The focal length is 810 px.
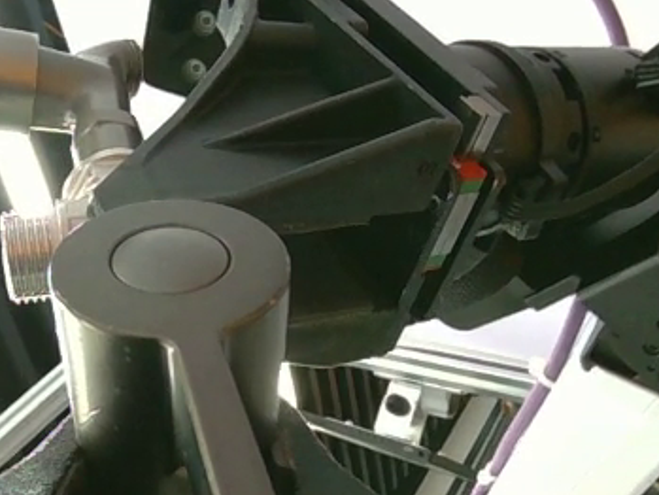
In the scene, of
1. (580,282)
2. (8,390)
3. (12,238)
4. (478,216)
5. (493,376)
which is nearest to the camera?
(12,238)

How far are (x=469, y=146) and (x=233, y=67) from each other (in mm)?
57

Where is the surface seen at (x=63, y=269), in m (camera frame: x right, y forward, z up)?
(-0.032, 0.096, -0.003)

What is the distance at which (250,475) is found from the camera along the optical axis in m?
0.080

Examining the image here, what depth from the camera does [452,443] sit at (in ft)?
2.662

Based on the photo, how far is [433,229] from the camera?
7.85 inches

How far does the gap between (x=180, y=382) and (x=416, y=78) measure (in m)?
0.134

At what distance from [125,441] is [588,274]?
0.727ft

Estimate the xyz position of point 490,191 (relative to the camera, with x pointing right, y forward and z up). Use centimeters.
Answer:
(3.7, 19.9, 1.3)

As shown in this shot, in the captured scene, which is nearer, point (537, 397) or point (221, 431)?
point (221, 431)

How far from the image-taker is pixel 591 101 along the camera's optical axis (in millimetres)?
251

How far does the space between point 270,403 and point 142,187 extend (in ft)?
0.220

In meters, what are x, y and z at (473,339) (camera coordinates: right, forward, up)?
(0.131, 0.776, -0.086)

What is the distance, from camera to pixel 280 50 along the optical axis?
0.206 meters

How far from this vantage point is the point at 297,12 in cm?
21.7

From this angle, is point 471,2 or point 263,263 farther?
point 471,2

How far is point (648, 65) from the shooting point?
0.266m

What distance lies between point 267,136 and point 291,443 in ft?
0.282

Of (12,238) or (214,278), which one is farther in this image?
(12,238)

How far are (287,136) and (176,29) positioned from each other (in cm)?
12.5

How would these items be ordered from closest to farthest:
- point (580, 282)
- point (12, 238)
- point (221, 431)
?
point (221, 431), point (12, 238), point (580, 282)

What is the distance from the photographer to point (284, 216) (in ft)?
0.549

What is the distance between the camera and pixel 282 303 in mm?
97
